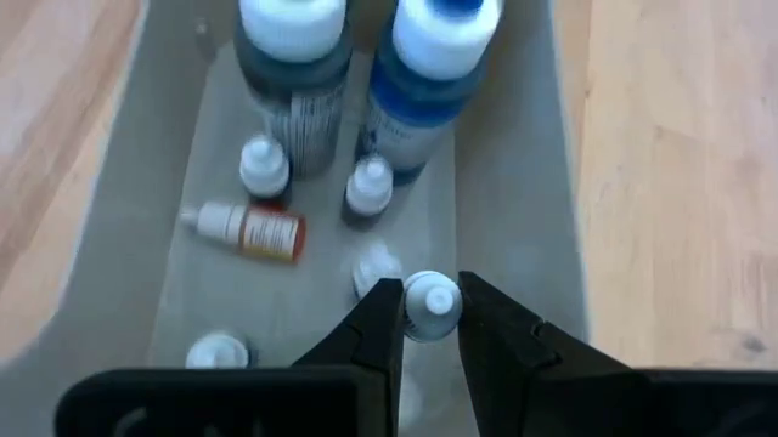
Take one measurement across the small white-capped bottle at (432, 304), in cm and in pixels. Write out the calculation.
Real size: about 1.7 cm
Opposite edges: (431, 270), (434, 340)
Size in the image = sqrt((434 - 431)^2 + (340 - 270)^2) = 70 px
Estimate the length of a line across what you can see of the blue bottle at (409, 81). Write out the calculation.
Real size: about 3.1 cm
Opposite edges: (372, 70), (468, 99)
Size in the image = sqrt((468 - 372)^2 + (99 - 70)^2) = 100 px
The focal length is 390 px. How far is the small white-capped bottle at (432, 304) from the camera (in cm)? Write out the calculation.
Distance = focal length * real size / size in the image = 390 * 1.7 / 70 = 9.5 cm
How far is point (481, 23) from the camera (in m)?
0.10
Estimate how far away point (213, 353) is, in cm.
12.5
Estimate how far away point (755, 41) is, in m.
0.28
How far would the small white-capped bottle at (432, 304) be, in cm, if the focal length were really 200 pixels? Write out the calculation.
Distance = focal length * real size / size in the image = 200 * 1.7 / 70 = 4.9 cm
